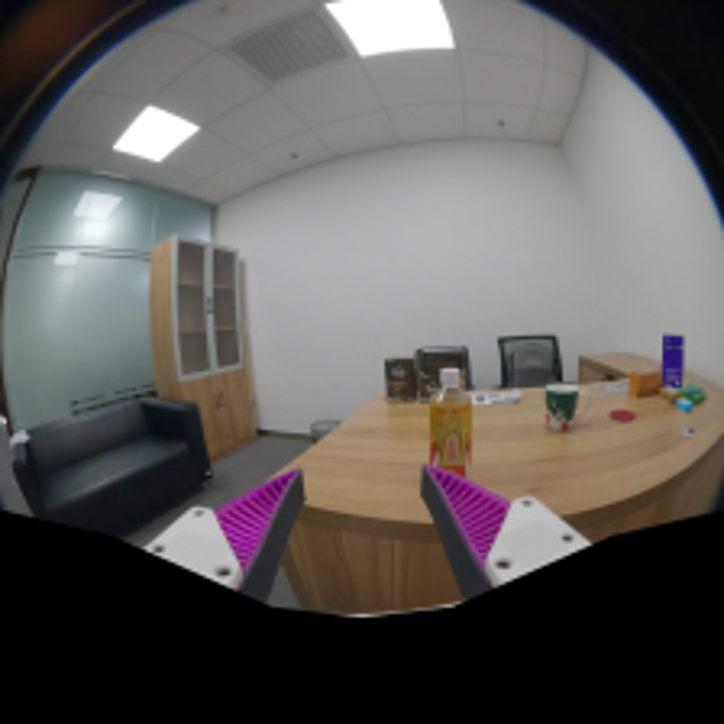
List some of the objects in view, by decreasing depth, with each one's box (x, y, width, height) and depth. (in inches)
trash bin: [310, 420, 29, 23]; 81.0 in
wooden cabinet: [149, 236, 106, 223]; 73.9 in
black office chair: [498, 336, 64, 52]; 56.3 in
black box: [385, 359, 32, 42]; 36.7 in
black office chair: [414, 346, 58, 55]; 35.2 in
green mug: [546, 385, 45, 48]; 19.9 in
yellow drink bottle: [430, 368, 42, 110]; 15.2 in

